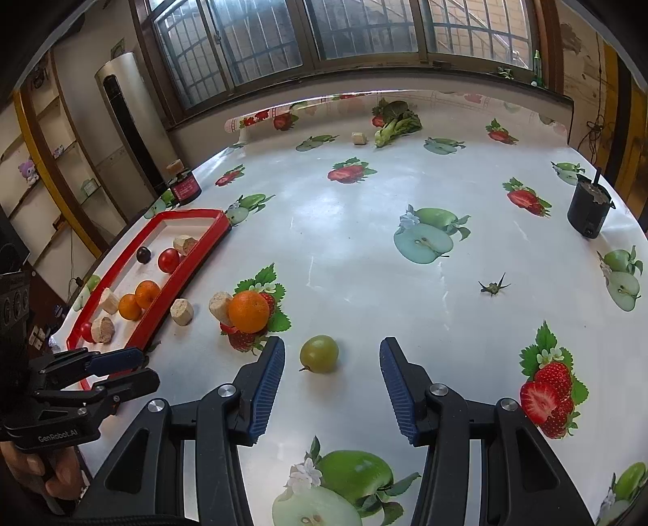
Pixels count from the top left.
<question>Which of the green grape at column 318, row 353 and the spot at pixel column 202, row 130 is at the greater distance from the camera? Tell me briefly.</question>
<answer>My answer is the spot at pixel column 202, row 130.</answer>
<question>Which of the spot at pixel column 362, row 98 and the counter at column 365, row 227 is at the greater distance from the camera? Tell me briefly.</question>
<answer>My answer is the spot at pixel column 362, row 98.</answer>
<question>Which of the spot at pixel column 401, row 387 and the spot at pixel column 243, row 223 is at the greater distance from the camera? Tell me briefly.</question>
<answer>My answer is the spot at pixel column 243, row 223.</answer>
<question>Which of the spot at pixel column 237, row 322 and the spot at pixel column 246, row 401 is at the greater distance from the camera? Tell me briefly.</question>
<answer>My answer is the spot at pixel column 237, row 322.</answer>
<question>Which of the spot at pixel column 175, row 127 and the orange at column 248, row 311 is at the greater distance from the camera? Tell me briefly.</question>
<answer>My answer is the spot at pixel column 175, row 127.</answer>
